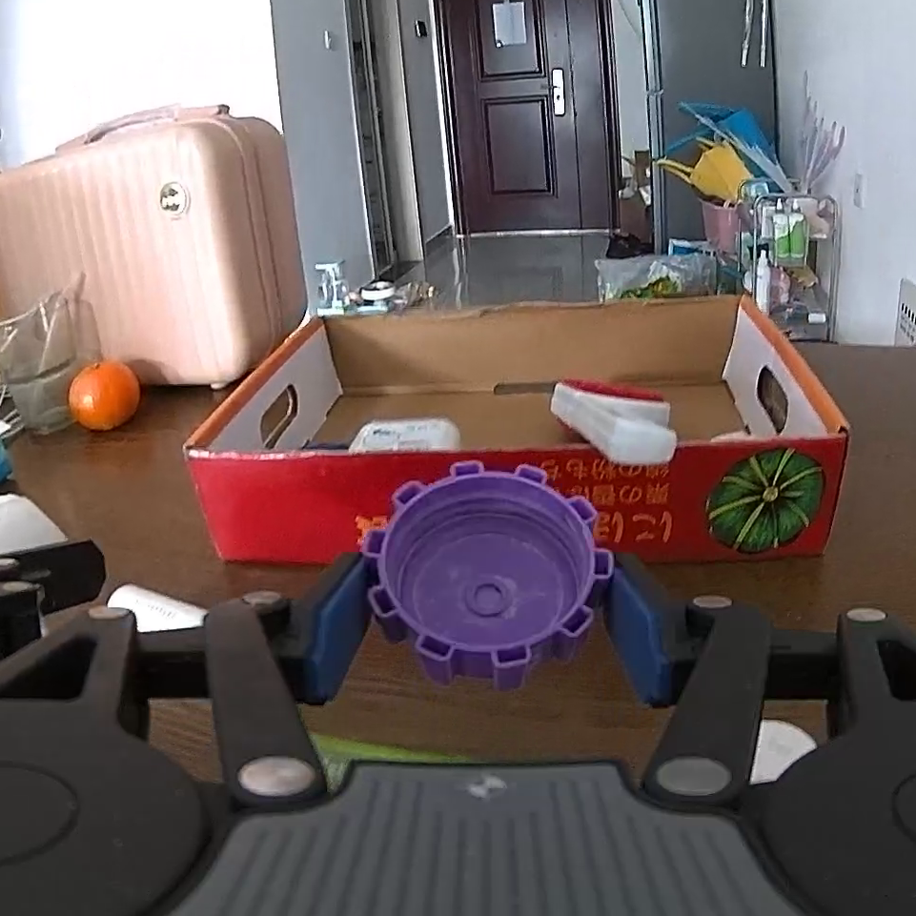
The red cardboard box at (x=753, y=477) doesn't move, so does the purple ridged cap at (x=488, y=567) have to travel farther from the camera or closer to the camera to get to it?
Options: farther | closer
farther
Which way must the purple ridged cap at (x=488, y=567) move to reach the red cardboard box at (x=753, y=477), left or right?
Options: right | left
right
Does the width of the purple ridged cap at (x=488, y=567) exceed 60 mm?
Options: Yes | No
No
